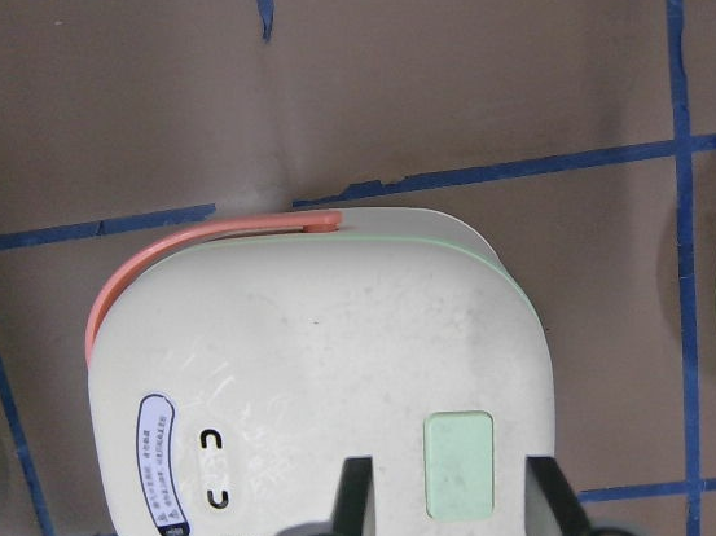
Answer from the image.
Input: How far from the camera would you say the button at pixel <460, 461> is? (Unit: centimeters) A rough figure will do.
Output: 22
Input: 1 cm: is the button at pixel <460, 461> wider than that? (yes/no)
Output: yes
